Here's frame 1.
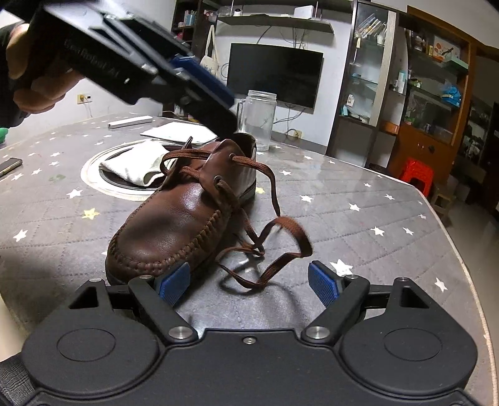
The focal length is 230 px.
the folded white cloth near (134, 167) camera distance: 35.5 centimetres
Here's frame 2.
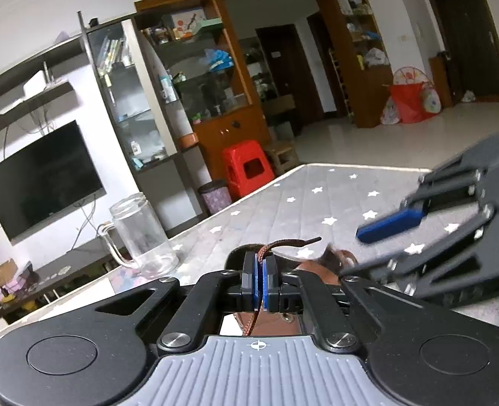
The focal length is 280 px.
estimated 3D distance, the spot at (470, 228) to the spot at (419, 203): 6.4 centimetres
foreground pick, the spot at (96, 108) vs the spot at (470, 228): the spot at (470, 228)
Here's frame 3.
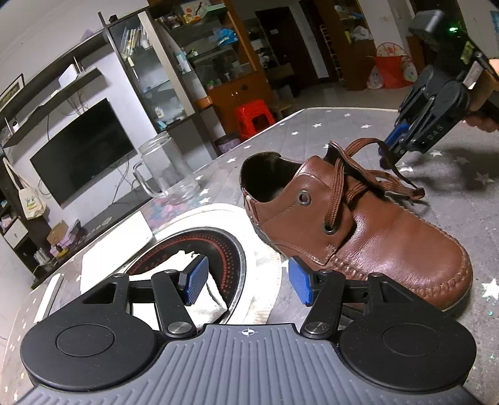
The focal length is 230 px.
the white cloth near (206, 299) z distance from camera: 21.5 centimetres
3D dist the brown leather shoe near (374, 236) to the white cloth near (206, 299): 16.4 centimetres
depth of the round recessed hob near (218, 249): 29.9 centimetres
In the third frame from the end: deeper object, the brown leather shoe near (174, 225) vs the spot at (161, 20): the spot at (161, 20)
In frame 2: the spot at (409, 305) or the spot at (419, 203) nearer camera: the spot at (409, 305)
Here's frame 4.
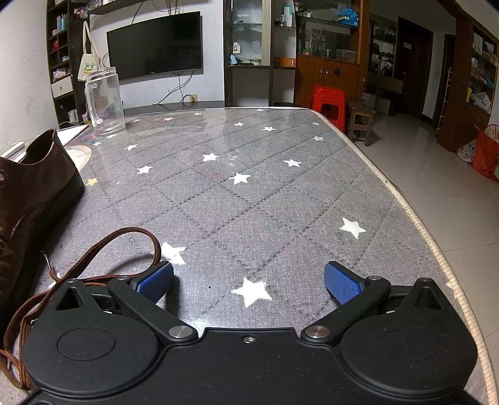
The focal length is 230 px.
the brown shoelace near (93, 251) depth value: 13.4 centimetres
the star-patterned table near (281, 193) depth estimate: 23.1 centimetres
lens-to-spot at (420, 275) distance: 14.4 centimetres
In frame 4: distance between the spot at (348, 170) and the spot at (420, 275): 16.3 centimetres
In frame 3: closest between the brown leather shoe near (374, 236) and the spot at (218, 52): the brown leather shoe near (374, 236)
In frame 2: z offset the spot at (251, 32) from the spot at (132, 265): 383.6 centimetres
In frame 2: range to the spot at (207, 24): 231.2 centimetres
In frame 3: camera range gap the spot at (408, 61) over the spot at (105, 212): 41.9 centimetres
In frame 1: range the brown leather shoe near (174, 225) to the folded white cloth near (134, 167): 23.5 centimetres
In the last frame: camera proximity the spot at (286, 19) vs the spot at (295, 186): the spot at (295, 186)
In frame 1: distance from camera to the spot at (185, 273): 11.8 centimetres
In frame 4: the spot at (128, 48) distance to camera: 172.5 centimetres
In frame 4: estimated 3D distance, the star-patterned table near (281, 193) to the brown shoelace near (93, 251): 17.6 centimetres
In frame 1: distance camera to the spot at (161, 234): 16.8 centimetres
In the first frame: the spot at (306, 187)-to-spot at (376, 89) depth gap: 118.3 centimetres
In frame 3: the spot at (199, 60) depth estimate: 217.8 centimetres
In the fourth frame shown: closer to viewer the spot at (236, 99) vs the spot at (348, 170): the spot at (348, 170)
